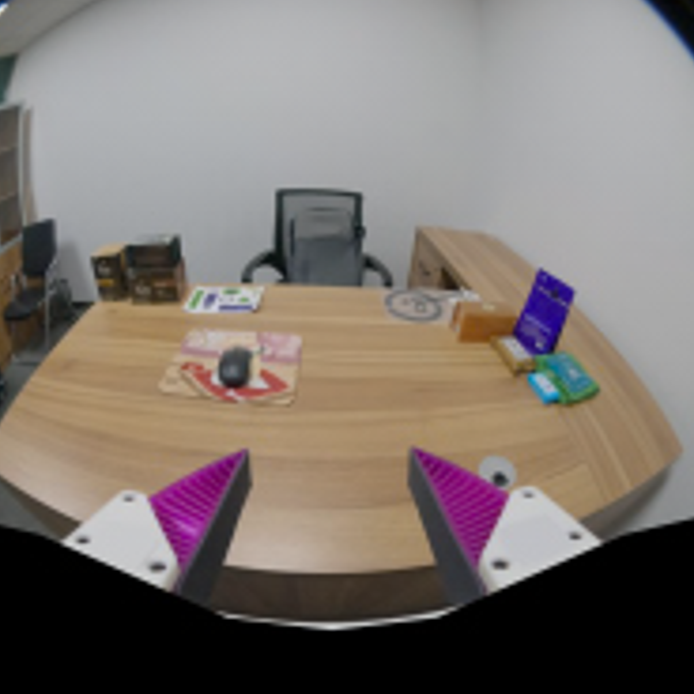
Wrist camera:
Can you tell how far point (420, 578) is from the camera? 15.2 in.
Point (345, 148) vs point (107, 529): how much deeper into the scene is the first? 61.3 in.
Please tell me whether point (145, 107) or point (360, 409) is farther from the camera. Point (145, 107).
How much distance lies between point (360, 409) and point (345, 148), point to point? 63.7 in.
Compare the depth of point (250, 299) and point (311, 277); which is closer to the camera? Point (250, 299).
